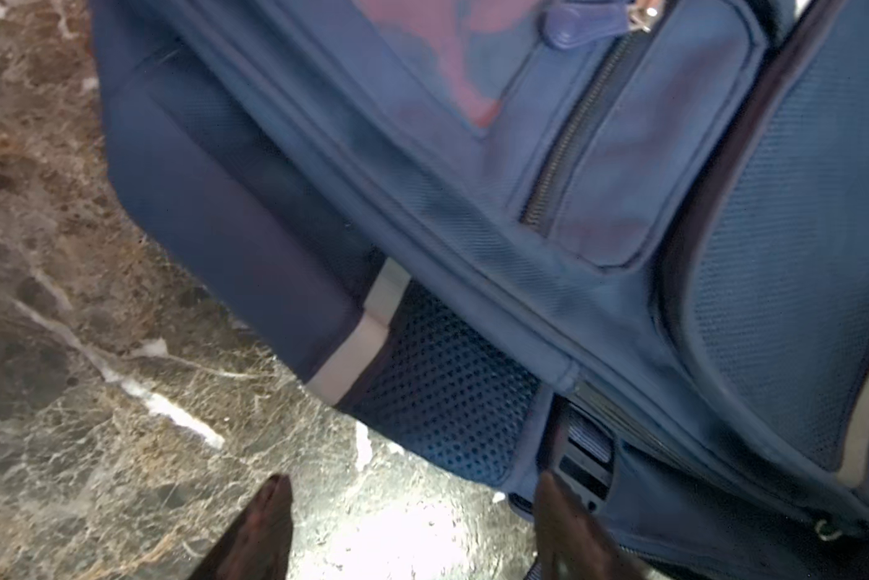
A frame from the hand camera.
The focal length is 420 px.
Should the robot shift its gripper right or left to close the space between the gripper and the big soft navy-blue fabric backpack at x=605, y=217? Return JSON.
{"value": "right"}
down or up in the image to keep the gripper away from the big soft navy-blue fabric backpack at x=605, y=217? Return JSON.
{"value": "down"}
